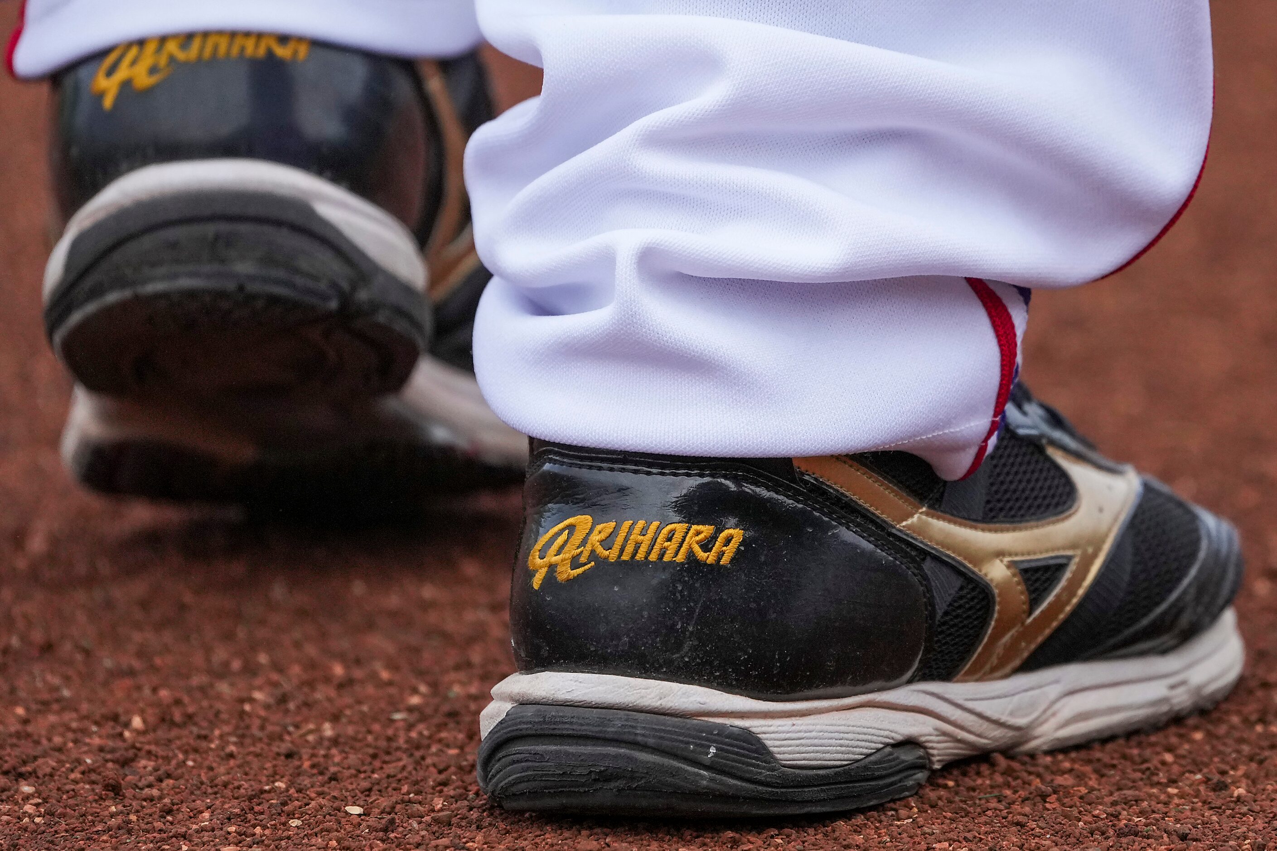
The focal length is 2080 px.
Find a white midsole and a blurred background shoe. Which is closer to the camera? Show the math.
White midsole: at (925, 705), depth ≈ 49.0 cm
Blurred background shoe: at (271, 278), depth ≈ 55.9 cm
Comparison: 49.0 < 55.9
Answer: white midsole
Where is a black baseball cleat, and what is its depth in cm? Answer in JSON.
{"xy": [842, 622], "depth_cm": 47.0}
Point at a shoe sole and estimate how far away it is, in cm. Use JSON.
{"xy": [810, 736], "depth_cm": 46.5}
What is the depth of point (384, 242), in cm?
59.8
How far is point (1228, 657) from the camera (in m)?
0.560
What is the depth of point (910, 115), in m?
0.459
